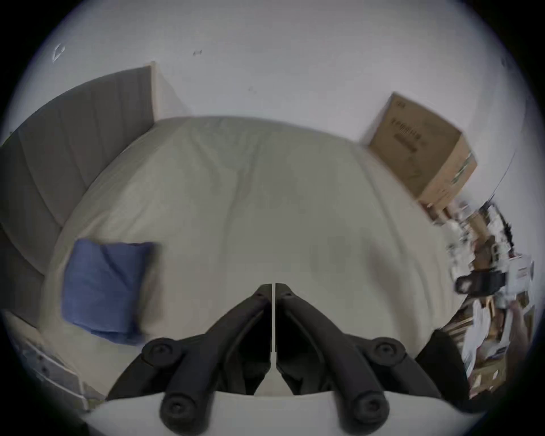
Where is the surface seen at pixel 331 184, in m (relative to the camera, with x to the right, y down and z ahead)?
(0.190, -0.113, 0.494)

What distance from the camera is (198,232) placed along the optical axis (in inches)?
11.39

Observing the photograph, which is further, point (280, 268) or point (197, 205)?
point (197, 205)

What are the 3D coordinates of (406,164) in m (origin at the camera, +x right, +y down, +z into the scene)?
(0.812, -0.334, 0.729)

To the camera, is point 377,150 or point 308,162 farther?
point 377,150

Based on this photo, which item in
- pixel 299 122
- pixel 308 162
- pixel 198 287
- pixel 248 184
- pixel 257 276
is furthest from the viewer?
pixel 299 122

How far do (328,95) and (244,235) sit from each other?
0.979m

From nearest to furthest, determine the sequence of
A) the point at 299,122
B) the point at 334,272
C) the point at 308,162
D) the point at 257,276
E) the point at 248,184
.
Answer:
the point at 257,276, the point at 334,272, the point at 248,184, the point at 308,162, the point at 299,122

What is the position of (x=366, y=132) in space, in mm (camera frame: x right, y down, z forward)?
(694, -639, 957)

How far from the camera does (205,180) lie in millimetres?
385

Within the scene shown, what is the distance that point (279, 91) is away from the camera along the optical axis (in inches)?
28.66

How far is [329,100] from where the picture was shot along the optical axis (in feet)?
2.547

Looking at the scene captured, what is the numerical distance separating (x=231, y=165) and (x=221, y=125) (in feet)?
1.213

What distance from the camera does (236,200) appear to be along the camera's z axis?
1.188 feet

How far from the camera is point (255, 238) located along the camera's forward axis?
1.016 ft

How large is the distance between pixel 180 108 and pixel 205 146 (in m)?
0.550

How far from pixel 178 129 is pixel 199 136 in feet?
0.554

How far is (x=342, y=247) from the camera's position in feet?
1.117

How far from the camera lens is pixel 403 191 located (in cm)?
66.4

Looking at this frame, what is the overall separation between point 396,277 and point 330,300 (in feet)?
0.710

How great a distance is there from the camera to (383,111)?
2.661 feet

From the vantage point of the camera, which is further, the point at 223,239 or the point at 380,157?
the point at 380,157

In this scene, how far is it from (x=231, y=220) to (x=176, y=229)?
0.114 meters
